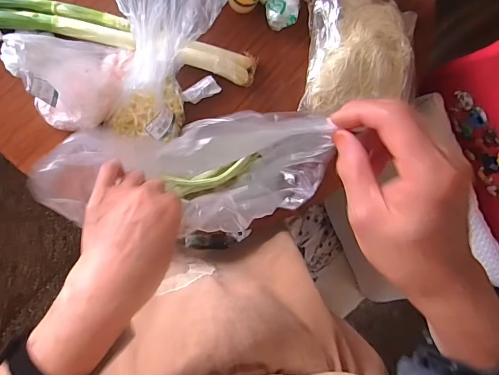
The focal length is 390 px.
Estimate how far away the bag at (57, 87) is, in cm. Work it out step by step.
Opposite edges: (0, 48), (126, 74)
Actual span ≈ 19.0 cm
Span in pixels = √((126 − 0)² + (74 − 48)²) = 129 px
Depth = focal length × actual span ÷ span in pixels = 390 × 19.0 ÷ 129 = 57.4 cm
